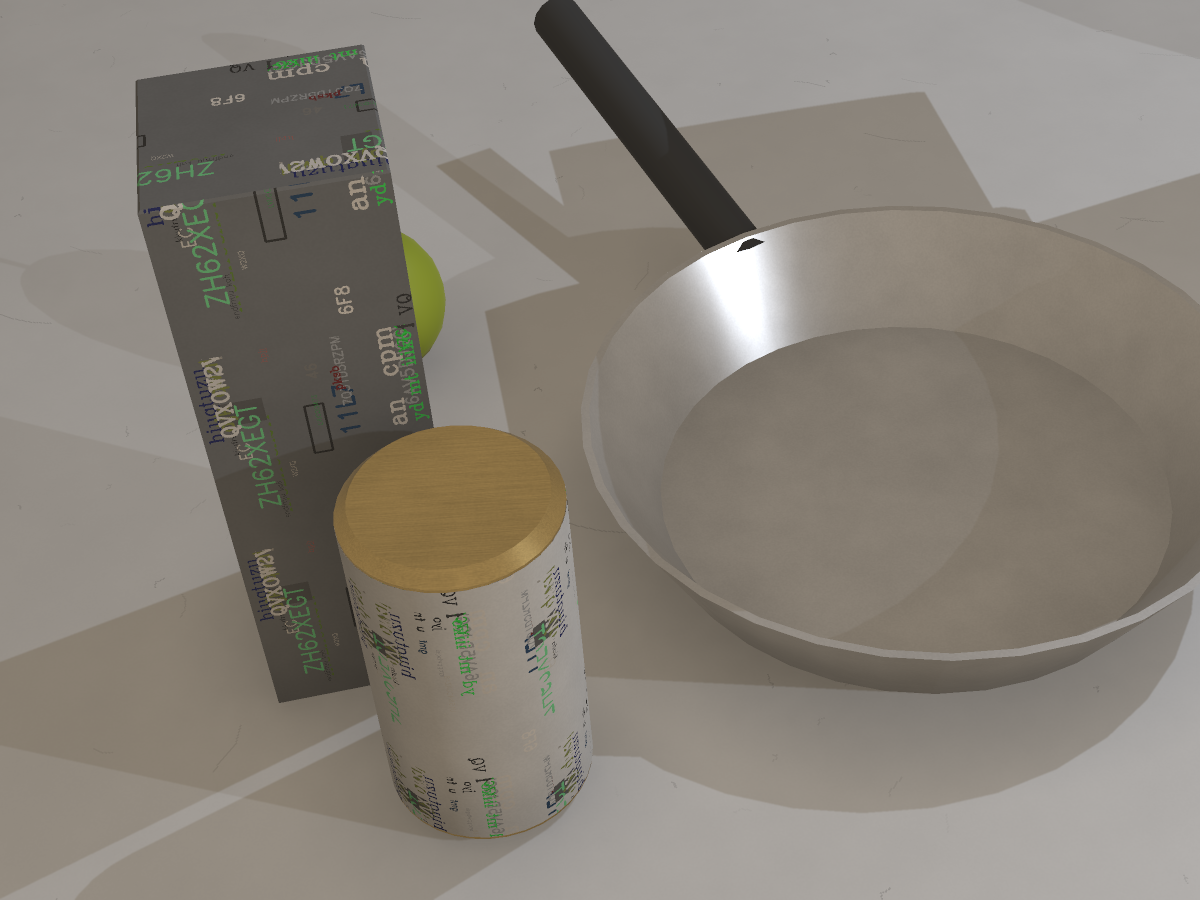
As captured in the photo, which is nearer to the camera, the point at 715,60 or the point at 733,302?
the point at 733,302

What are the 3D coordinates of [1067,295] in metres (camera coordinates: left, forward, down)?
(-0.184, 0.699, -0.061)

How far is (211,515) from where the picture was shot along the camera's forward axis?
67.5 cm

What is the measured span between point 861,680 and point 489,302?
26.1 centimetres

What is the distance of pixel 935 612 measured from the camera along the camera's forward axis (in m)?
0.612

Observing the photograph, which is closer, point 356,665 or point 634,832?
point 634,832

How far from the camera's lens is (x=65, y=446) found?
27.95 inches

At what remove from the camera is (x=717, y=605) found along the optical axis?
22.34 inches

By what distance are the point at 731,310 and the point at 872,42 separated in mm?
257

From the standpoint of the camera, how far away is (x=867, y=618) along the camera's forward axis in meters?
0.612

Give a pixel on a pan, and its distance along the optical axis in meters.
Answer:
[893, 424], 0.683 meters

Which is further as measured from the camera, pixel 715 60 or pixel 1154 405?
pixel 715 60

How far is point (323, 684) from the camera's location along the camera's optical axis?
1.977ft

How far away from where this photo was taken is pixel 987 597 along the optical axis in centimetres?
61.5

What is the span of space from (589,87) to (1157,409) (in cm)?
27.8

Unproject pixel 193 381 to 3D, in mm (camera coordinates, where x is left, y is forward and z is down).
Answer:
(116, 507, -20)

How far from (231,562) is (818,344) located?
249 millimetres

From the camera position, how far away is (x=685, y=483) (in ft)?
2.186
